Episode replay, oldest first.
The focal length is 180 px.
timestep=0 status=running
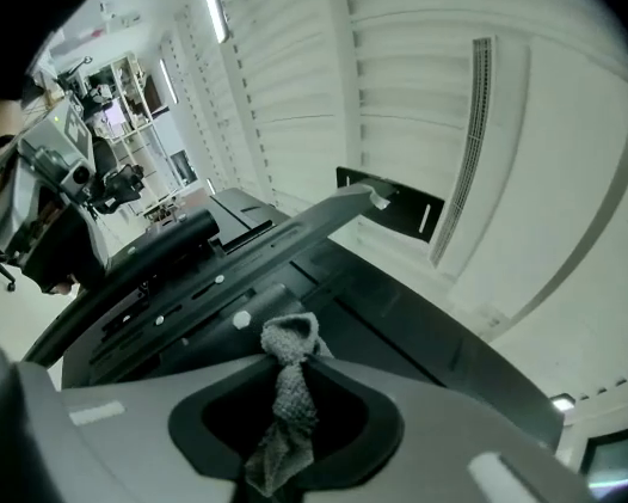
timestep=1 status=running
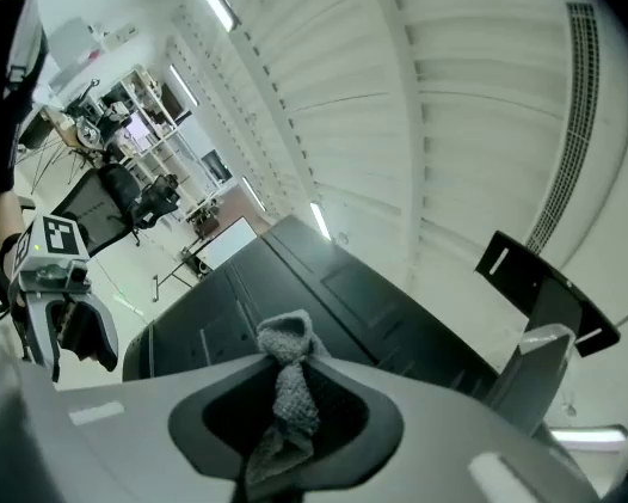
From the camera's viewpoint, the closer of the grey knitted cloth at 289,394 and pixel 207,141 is the grey knitted cloth at 289,394.
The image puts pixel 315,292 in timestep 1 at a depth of 34.3 cm.
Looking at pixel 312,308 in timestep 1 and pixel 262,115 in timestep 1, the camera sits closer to pixel 312,308 in timestep 1.
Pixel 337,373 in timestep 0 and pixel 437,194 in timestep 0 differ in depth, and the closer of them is pixel 337,373 in timestep 0.
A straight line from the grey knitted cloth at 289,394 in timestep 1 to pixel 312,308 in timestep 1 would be 24.4 cm long.
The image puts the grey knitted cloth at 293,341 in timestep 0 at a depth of 9.3 cm.
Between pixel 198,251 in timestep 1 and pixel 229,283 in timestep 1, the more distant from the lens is pixel 198,251 in timestep 1.
